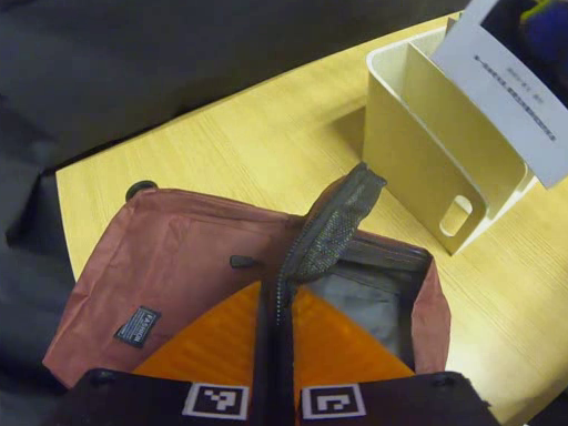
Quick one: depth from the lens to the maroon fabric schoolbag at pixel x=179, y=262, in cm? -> 37.1 cm
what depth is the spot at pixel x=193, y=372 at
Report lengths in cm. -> 9.0 cm
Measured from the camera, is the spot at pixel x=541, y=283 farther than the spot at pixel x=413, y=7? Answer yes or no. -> no
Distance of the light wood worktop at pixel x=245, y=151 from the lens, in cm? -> 56.9 cm
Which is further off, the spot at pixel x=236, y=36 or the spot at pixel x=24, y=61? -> the spot at pixel x=236, y=36
